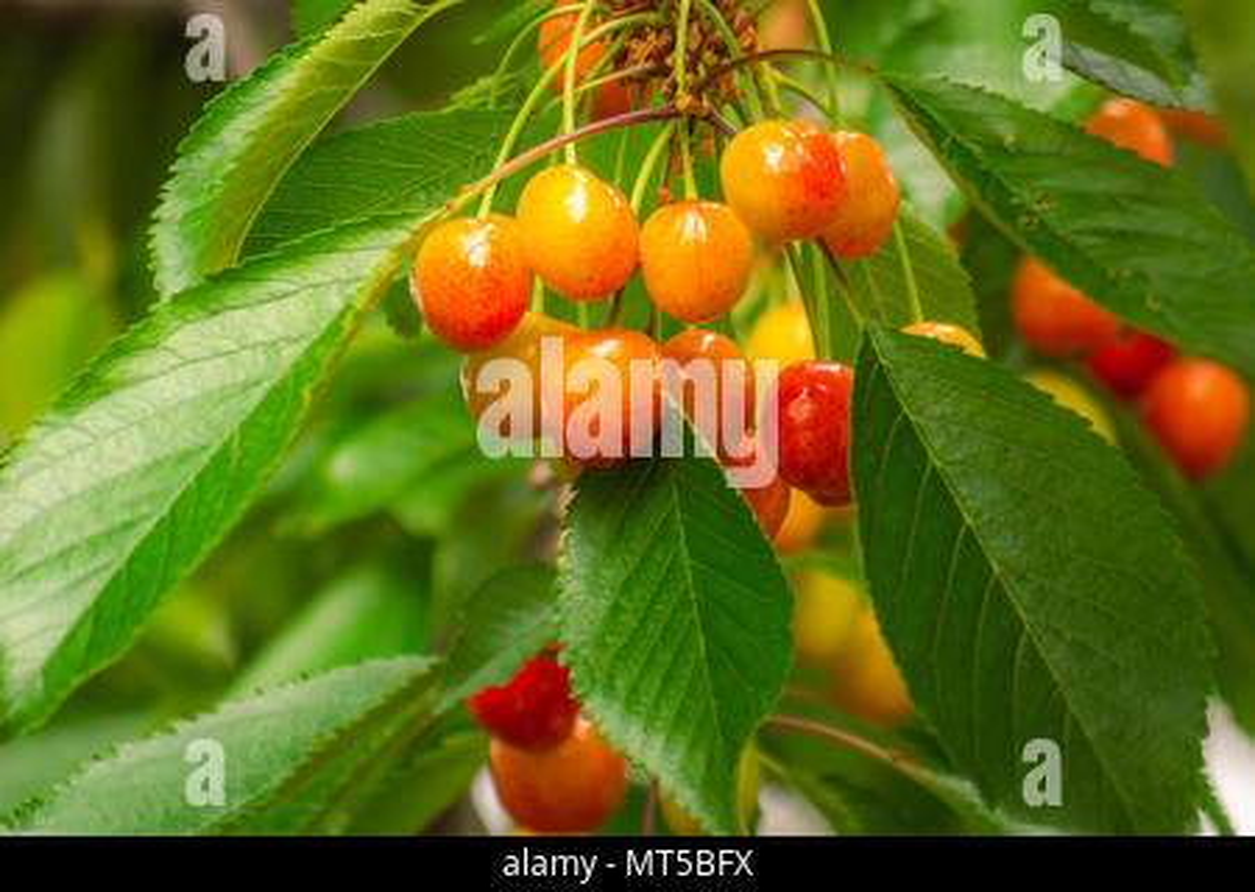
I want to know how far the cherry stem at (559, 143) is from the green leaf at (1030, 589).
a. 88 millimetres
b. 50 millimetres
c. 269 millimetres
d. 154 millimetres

a. 88 millimetres

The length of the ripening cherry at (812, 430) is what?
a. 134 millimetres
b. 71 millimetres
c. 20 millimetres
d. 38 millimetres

c. 20 millimetres

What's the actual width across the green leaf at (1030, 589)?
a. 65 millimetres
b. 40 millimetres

b. 40 millimetres

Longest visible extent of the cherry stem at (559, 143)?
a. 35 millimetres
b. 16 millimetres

a. 35 millimetres

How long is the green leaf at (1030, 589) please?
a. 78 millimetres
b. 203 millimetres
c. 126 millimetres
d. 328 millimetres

a. 78 millimetres

